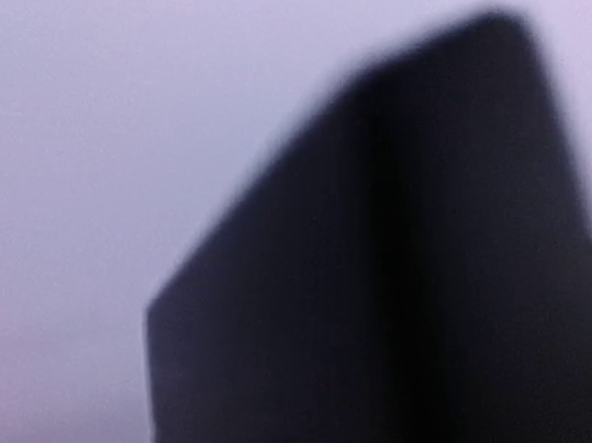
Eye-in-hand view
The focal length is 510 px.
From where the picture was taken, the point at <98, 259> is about 12.4in away.
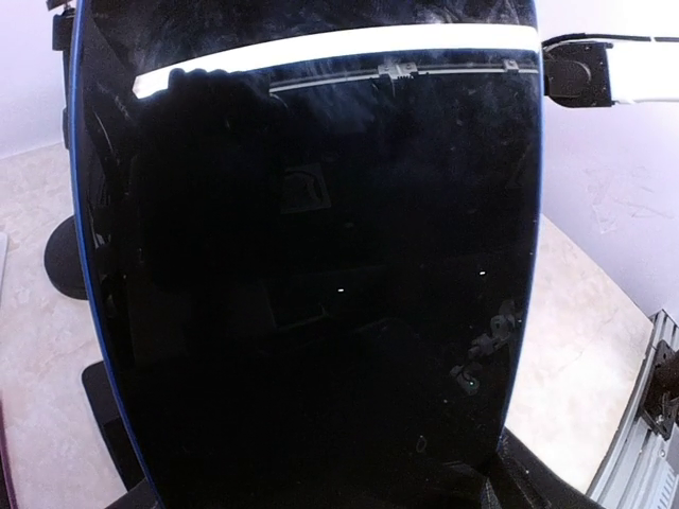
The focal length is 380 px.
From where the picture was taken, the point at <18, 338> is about 8.9in away.
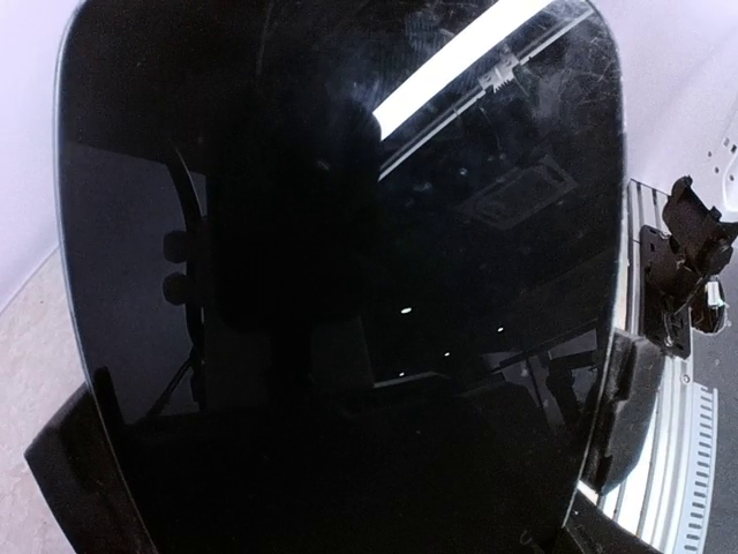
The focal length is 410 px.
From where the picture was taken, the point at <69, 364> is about 13.9in away.
